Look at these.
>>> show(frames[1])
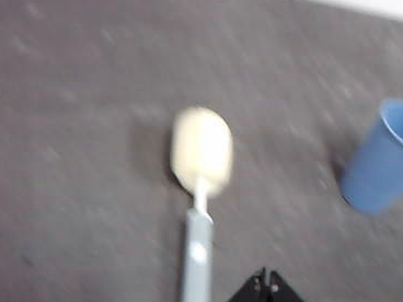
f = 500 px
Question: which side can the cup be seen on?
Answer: right

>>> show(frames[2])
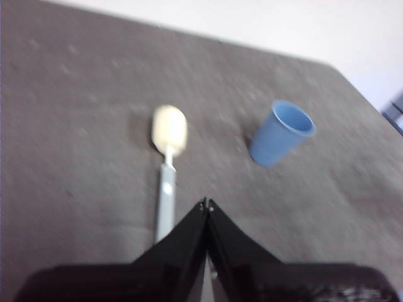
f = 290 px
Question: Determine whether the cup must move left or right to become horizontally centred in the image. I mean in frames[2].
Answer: left

